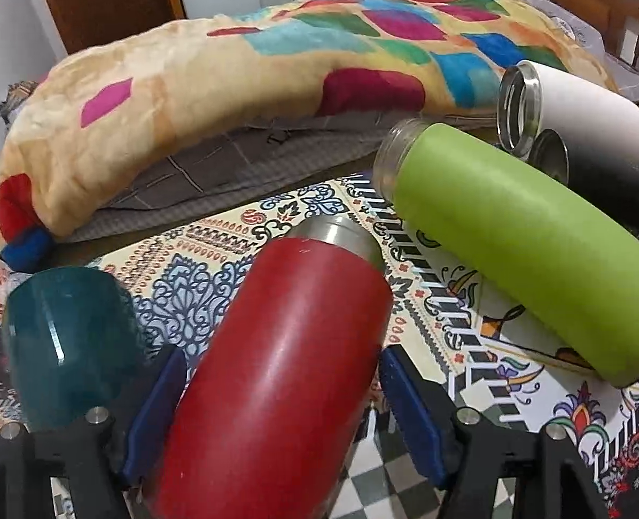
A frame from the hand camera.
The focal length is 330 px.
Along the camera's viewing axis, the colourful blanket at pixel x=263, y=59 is 348 mm out.
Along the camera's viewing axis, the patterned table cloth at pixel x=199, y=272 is 186 mm out.
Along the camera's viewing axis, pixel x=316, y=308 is 102 mm out.
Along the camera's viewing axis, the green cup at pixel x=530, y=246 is 121 mm out.
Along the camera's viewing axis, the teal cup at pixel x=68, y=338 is 92 mm out.
